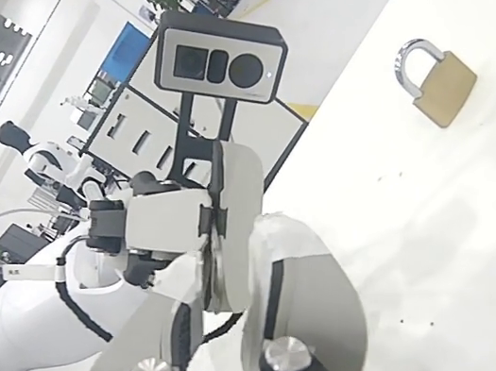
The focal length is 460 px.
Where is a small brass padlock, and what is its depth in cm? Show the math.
Position in the image: (445, 90)
Edges: (413, 100), (453, 54)
Size in pixels = √((453 - 413)² + (100 - 54)²) = 61 px
Actual size ≈ 4.3 cm
Distance from the camera = focal length × actual size / size in pixels = 460 × 4.3 / 61 = 32.4 cm
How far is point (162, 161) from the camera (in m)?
2.205
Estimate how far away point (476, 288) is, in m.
0.250
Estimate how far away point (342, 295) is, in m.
0.097
